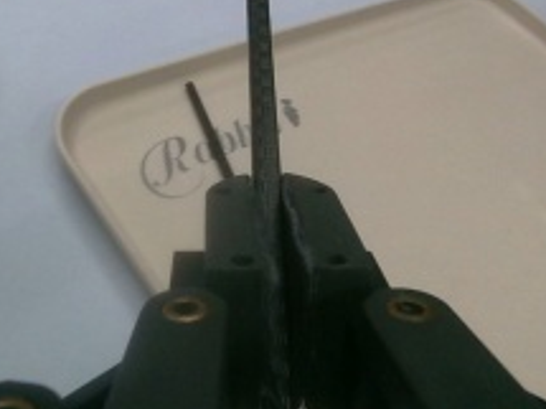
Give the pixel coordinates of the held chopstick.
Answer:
(260,74)

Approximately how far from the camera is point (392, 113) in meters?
0.327

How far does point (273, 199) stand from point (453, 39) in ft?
1.112

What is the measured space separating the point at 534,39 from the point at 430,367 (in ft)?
1.433

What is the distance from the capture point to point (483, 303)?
268mm

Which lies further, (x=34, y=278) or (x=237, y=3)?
(x=237, y=3)

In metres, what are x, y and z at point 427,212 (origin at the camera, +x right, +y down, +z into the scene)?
(0.077, 0.004, 0.289)

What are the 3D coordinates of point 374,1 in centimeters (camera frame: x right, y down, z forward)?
(7.1, -14.5, 39.8)

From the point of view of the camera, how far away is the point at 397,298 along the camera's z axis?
0.076m

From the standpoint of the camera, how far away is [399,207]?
28.5 cm

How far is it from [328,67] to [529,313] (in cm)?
16.9

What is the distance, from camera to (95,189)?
0.735ft

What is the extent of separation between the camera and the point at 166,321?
0.223 ft

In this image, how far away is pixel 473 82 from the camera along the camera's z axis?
374 millimetres

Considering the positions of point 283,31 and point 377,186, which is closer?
point 377,186

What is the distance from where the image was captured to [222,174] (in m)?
0.258
